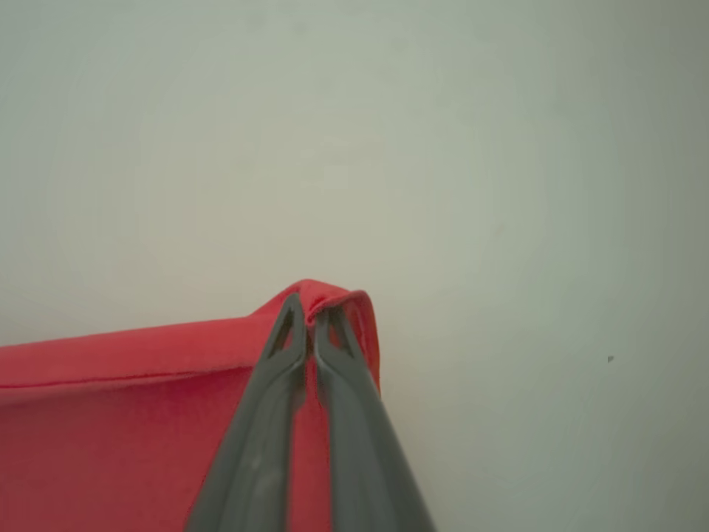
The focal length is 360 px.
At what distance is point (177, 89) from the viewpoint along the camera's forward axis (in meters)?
0.25

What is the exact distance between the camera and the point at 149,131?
0.836ft

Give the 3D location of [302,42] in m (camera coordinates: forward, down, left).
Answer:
(0.254, -0.159, 0.037)

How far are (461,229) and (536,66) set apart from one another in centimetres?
12.1

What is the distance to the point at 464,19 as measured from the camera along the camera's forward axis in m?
0.25

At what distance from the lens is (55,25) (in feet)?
0.80

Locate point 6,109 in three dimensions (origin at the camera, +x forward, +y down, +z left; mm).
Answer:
(246, -120, 266)

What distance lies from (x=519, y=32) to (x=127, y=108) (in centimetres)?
28.2

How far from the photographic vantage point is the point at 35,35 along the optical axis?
0.799ft

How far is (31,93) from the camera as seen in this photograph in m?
0.25

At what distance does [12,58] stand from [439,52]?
318 mm

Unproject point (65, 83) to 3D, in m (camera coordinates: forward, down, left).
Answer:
(0.247, -0.137, 0.216)

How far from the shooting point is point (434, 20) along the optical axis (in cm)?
25.0

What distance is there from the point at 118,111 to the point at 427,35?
23.0 cm

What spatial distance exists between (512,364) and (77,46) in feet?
1.29

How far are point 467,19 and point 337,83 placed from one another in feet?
0.32

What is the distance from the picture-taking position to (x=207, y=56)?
0.25 m

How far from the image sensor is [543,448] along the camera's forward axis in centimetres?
26.3
